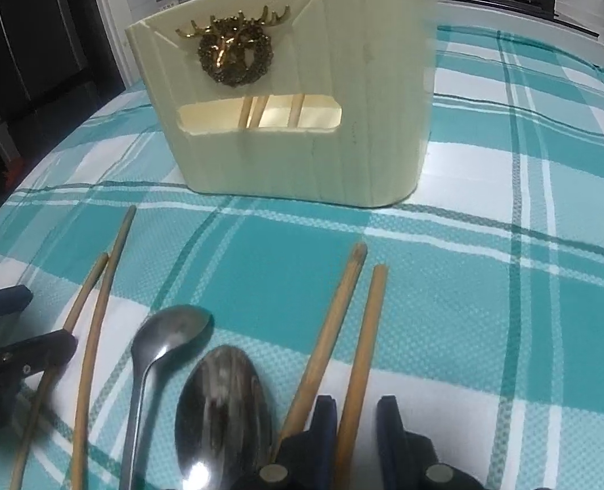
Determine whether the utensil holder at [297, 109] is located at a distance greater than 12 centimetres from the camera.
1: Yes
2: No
1
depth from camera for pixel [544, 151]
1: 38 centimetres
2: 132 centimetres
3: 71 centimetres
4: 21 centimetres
4
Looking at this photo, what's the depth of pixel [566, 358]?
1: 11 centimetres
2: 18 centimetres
1
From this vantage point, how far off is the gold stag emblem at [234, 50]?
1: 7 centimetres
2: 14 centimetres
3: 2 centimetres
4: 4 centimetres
2
